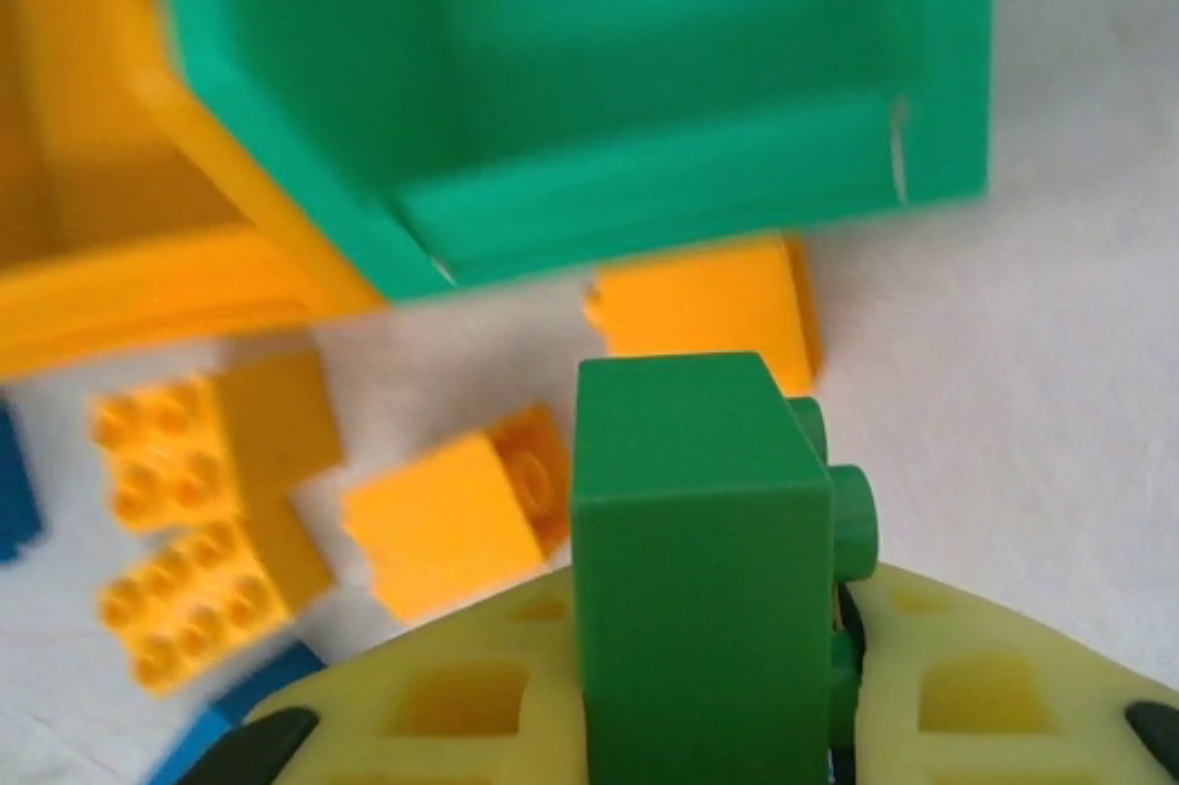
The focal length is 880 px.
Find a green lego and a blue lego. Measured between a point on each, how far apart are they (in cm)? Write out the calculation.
Green lego: pixel (720, 534), depth ≈ 5.8 cm
Blue lego: pixel (295, 658), depth ≈ 22.4 cm
Offset in the image plane ≈ 13.3 cm
Depth offset = 22.4 − 5.8 = 16.6 cm
Distance = √(offset in the image plane² + depth offset²) = √(13.3² + 16.6²) = 21.3 cm
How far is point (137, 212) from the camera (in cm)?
22.5
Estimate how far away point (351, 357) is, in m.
0.221
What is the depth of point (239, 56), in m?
0.132
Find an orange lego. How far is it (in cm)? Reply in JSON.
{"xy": [462, 522], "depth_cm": 18.3}
